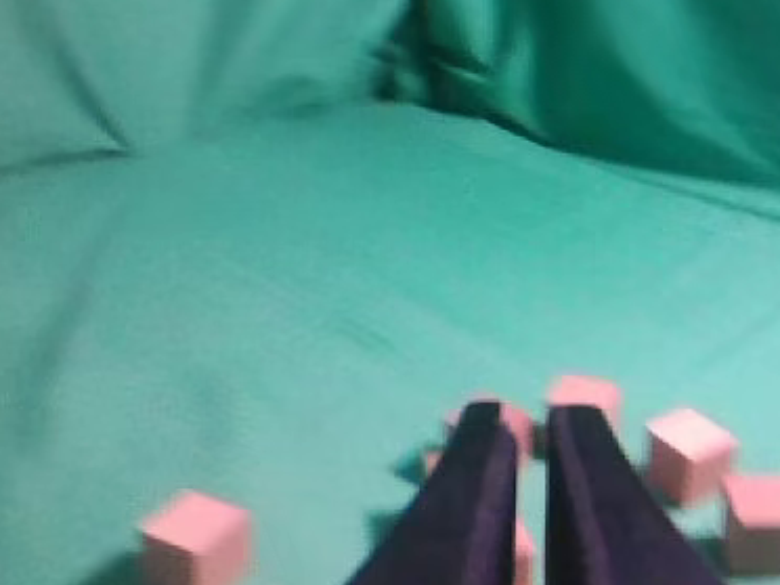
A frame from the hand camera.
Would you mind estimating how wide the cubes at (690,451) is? 0.039 m
